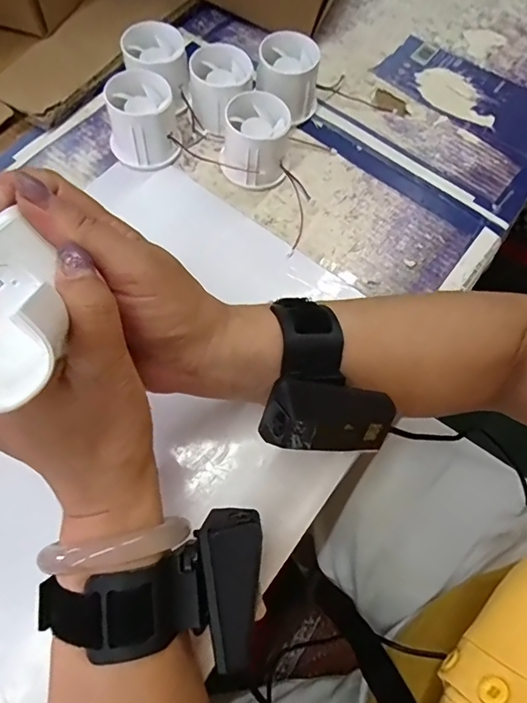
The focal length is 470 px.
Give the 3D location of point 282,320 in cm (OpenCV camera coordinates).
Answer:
(1.0, -1.7, 25.0)

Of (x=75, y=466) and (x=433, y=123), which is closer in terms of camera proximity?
(x=75, y=466)

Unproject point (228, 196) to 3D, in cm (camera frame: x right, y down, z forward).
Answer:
(-2.9, -12.8, 38.5)

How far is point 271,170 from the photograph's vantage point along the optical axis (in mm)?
373

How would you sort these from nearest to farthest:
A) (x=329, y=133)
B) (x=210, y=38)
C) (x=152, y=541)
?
(x=152, y=541)
(x=329, y=133)
(x=210, y=38)

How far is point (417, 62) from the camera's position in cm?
47.4

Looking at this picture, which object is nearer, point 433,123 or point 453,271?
point 453,271

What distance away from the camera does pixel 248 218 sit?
0.38 meters

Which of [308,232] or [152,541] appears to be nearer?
[152,541]

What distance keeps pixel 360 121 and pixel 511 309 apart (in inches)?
9.55

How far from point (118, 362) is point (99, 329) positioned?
0.053 feet

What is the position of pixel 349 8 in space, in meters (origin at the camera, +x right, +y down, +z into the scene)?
(0.092, -0.369, 0.501)

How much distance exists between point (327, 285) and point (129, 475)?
0.716 feet

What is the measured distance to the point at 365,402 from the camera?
0.812 ft

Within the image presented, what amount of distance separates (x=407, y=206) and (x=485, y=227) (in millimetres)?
66

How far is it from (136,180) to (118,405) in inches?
9.99

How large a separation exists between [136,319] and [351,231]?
230 millimetres

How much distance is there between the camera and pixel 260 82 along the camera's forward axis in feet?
1.30

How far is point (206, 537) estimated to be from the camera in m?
0.22

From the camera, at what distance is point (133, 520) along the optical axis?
0.683 ft

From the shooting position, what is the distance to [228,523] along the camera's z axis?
0.23 metres

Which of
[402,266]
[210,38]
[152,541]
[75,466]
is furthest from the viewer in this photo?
[210,38]

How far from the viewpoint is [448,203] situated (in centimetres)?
40.1
